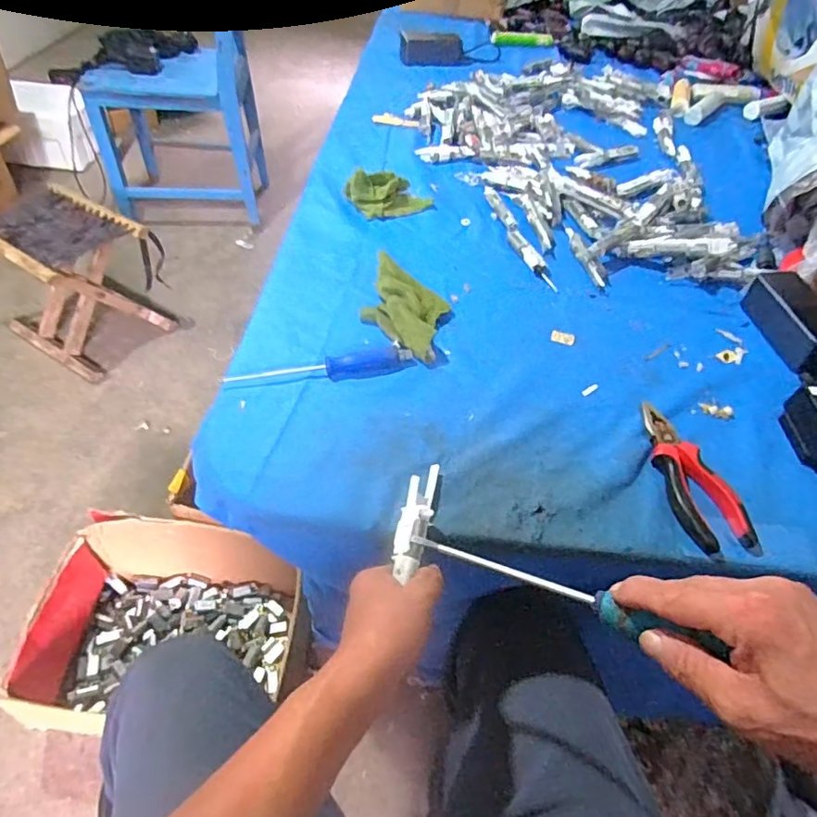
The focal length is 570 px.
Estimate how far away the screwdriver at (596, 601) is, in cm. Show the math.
Edge pixels: (424, 537), (728, 661)
True span across the line of sight ≈ 21.6 cm
Span in the image = √((728 − 424)² + (661 − 537)²) = 328 px
Depth = focal length × true span ÷ span in the image = 570 × 21.6 ÷ 328 = 37.5 cm
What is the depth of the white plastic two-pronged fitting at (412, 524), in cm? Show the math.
Edge pixels: (432, 464), (402, 584)
True span across the line of sight ≈ 10.1 cm
Span in the image = √((432 − 402)² + (584 − 464)²) = 124 px
Depth = focal length × true span ÷ span in the image = 570 × 10.1 ÷ 124 = 46.4 cm
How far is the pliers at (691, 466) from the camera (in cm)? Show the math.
Edge pixels: (641, 404), (759, 555)
True span across the line of sight ≈ 17.2 cm
Span in the image = √((759 − 641)² + (555 − 404)²) = 192 px
Depth = focal length × true span ÷ span in the image = 570 × 17.2 ÷ 192 = 51.1 cm
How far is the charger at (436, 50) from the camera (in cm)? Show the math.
Edge pixels: (399, 48), (463, 49)
True span across the line of sight ≈ 13.7 cm
Span in the image = √((463 − 399)² + (49 − 48)²) = 64 px
Depth = focal length × true span ÷ span in the image = 570 × 13.7 ÷ 64 = 122.0 cm
